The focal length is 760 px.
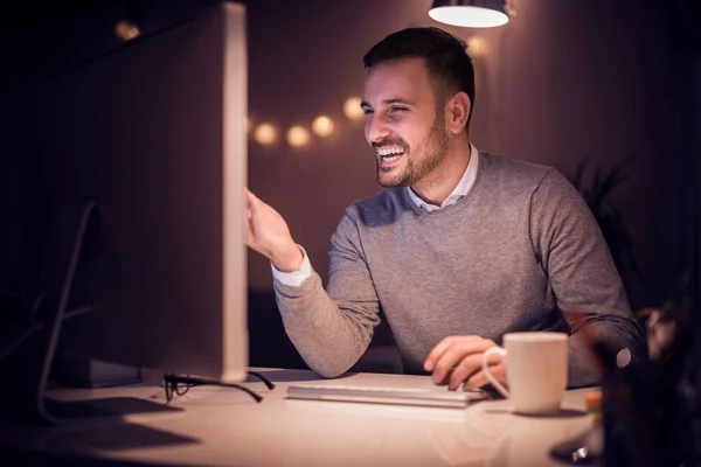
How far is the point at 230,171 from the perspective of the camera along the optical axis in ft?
3.03

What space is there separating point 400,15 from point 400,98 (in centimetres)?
52

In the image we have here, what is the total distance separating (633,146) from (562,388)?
1.50m

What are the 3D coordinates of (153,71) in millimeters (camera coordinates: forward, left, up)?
(1081, 279, 229)

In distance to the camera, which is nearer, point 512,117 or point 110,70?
point 110,70

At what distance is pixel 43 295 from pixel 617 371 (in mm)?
949

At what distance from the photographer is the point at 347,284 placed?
6.98ft

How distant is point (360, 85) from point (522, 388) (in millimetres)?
1675

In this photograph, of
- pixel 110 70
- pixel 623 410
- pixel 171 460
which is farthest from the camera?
pixel 110 70

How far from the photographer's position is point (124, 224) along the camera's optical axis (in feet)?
3.75

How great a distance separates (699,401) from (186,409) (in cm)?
81

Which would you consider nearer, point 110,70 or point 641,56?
point 110,70

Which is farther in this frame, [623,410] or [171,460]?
[171,460]

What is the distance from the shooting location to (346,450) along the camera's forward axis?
3.23 ft

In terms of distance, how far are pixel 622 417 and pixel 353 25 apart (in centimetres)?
213

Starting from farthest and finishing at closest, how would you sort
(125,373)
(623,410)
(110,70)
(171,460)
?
(125,373)
(110,70)
(171,460)
(623,410)

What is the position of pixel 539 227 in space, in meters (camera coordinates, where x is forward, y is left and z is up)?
(1.99, -0.49, 0.02)

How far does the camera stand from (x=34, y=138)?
2113 mm

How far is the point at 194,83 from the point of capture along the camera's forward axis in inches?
38.7

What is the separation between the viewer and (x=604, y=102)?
250 centimetres

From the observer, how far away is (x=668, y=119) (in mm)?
2467

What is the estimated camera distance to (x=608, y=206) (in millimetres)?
2510

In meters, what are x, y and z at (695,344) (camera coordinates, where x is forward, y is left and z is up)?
(0.99, -0.45, -0.14)
